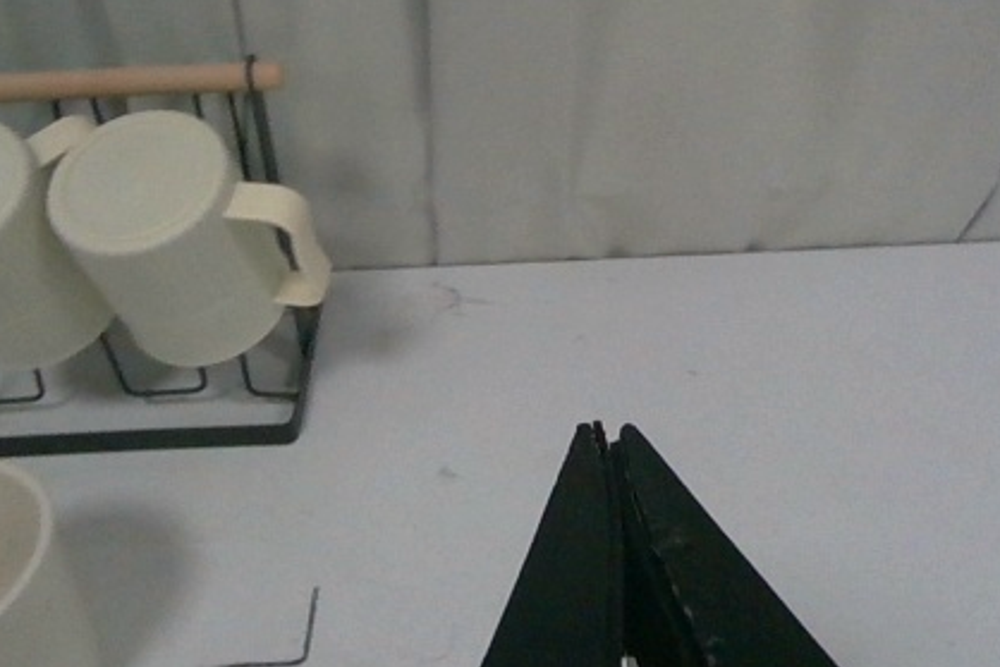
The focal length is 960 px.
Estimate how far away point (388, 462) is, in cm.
46.7
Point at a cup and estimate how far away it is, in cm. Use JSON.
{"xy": [151, 206], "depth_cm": 37.9}
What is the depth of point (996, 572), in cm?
40.7
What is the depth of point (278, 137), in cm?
52.2
